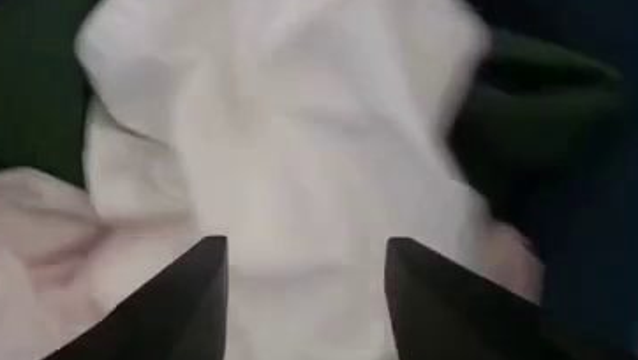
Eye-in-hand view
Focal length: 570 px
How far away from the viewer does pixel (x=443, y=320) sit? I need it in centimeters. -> 8.6 cm.
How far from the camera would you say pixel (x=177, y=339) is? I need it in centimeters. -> 6.5 cm.
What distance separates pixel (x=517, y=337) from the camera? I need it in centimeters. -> 7.0 cm.
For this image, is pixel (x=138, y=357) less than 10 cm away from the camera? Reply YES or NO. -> YES.
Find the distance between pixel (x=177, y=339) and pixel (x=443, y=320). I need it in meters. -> 0.040 m.
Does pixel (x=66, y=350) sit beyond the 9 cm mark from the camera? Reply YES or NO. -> NO.
